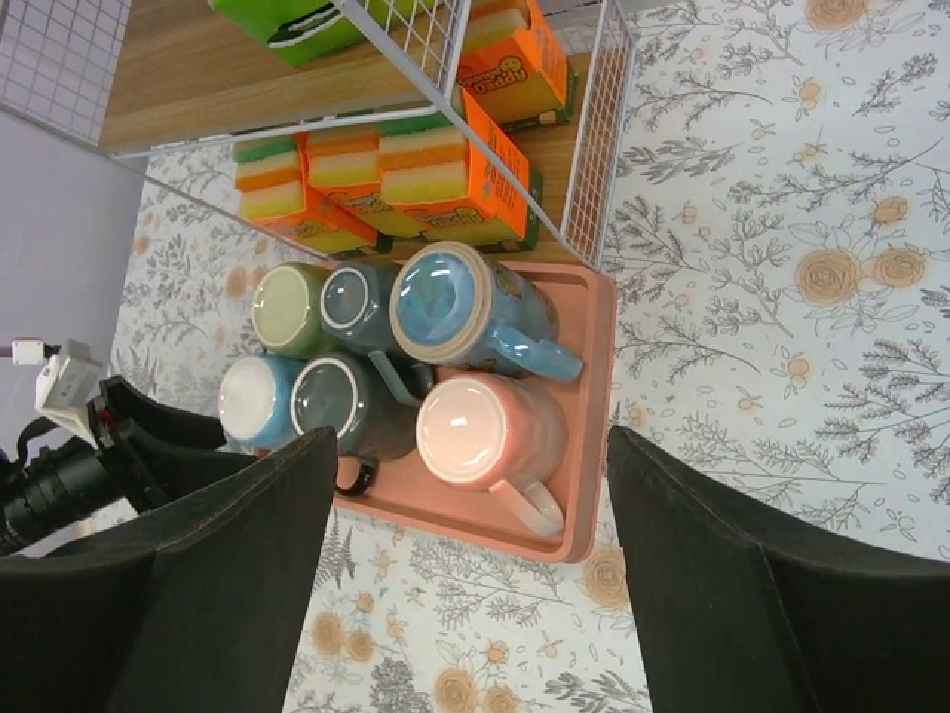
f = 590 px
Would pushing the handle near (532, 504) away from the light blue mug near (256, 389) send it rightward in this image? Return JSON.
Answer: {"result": "yes"}
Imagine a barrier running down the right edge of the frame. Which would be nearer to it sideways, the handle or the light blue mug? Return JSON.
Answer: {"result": "the handle"}
